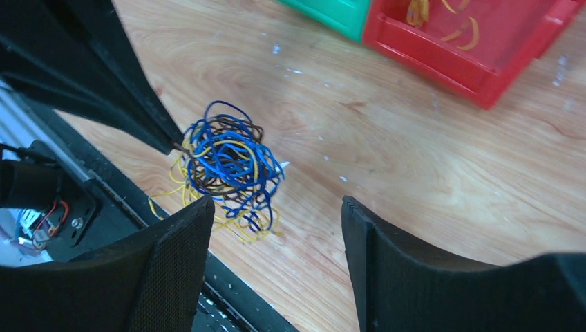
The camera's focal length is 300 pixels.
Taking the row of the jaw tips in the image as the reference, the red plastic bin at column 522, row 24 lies above it.
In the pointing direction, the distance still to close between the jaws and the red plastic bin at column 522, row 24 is 161 mm.
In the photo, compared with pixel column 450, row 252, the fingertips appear higher.
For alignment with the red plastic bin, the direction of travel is right.
